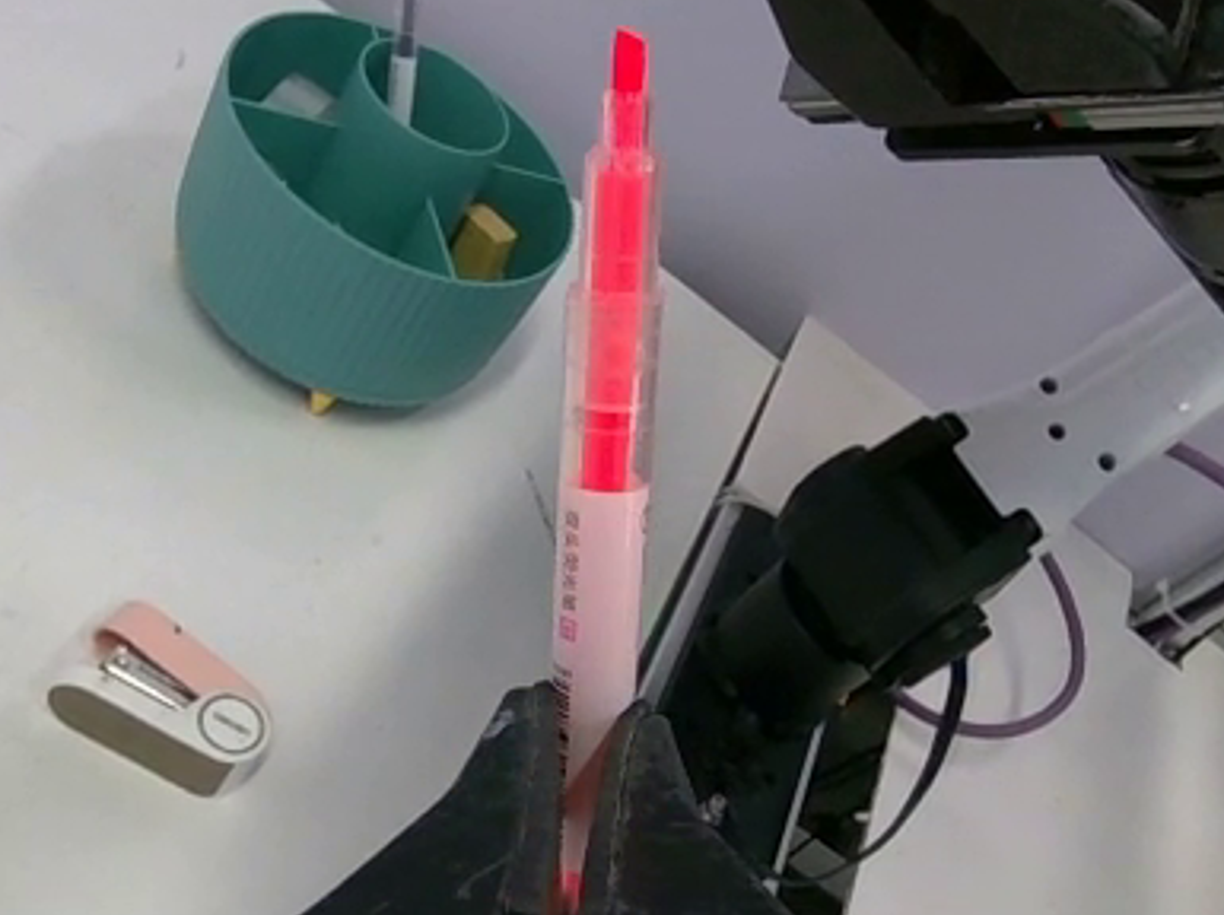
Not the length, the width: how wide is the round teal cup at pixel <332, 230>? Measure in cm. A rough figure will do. 15 cm
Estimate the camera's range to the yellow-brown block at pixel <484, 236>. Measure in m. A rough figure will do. 0.51 m
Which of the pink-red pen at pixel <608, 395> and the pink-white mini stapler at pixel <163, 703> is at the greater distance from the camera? the pink-white mini stapler
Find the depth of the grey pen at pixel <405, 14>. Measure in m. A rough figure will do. 0.47 m
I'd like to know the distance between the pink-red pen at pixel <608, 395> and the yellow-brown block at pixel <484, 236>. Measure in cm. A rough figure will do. 41 cm
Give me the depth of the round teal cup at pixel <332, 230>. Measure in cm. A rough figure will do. 44 cm
